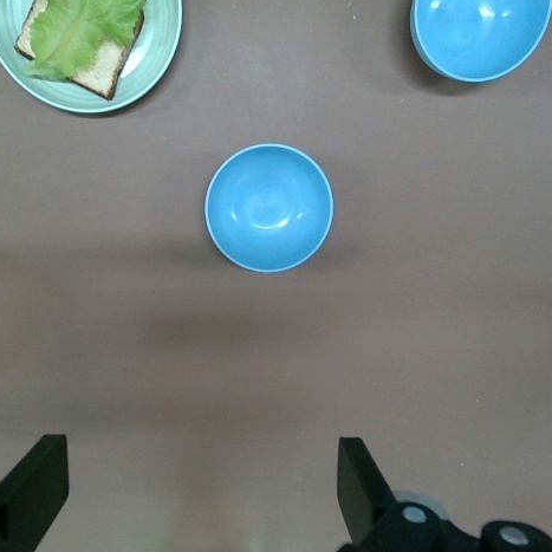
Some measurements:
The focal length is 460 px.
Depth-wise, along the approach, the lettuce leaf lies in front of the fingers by 30.8 centimetres.
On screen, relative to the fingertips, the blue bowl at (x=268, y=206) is higher.
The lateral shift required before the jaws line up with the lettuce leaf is 13.7 centimetres to the left.
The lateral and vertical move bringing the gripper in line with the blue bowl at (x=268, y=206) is 4.8 centimetres to the right and 10.6 centimetres up.
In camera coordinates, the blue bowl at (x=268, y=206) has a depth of 51.3 centimetres.
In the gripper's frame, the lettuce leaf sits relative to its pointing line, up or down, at 29.0 centimetres up.
